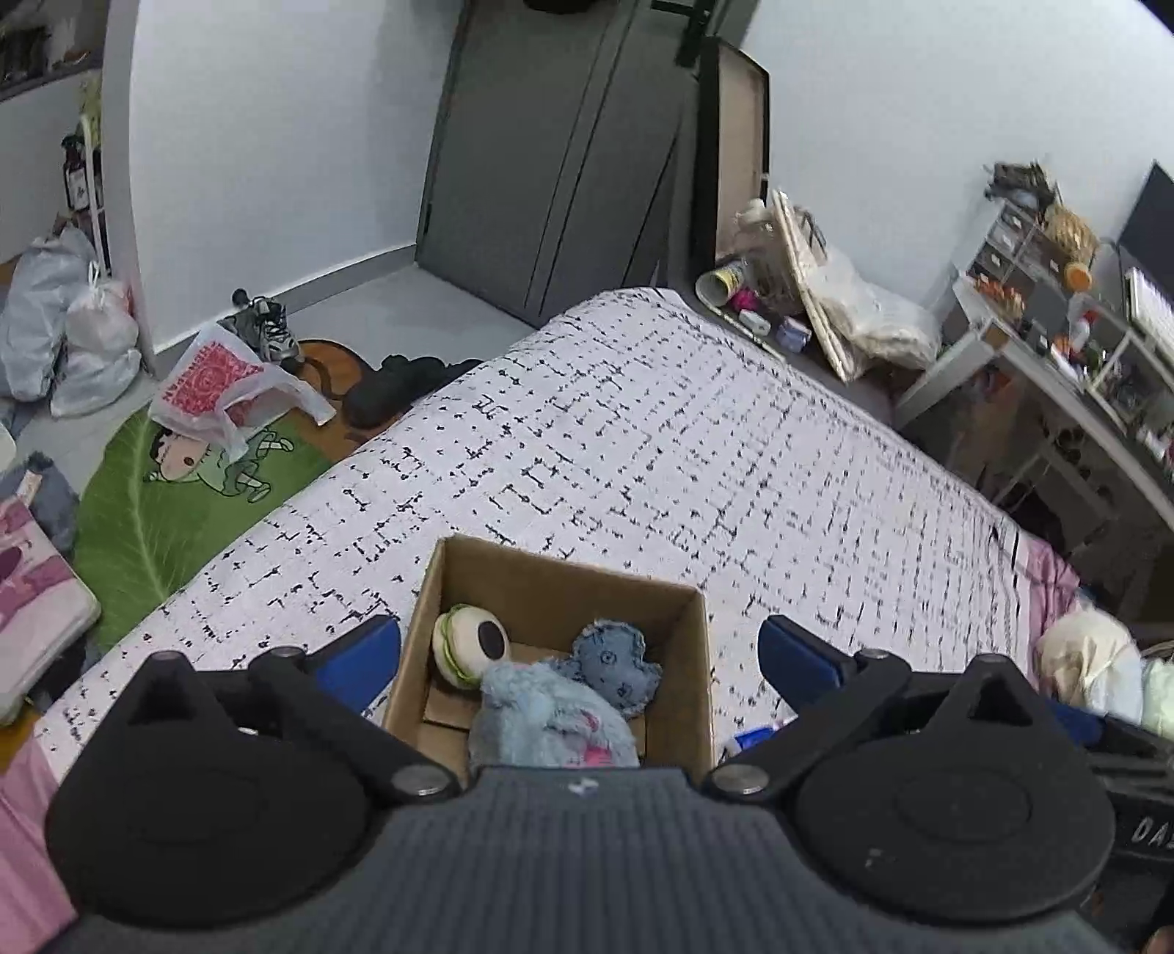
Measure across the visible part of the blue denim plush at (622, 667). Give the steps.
Real size ≈ 6.2 cm
Opposite edges: (576, 636), (656, 690)
Apparent size = √((656 − 576)² + (690 − 636)²) = 97 px
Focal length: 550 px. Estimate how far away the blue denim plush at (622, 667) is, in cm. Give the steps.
Depth = focal length × real size / apparent size = 550 × 6.2 / 97 = 35.2 cm
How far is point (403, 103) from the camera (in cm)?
118.3
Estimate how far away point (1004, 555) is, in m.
0.59
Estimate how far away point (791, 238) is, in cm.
84.4
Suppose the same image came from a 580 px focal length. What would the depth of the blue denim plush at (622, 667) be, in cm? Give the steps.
Depth = focal length × real size / apparent size = 580 × 6.2 / 97 = 37.1 cm
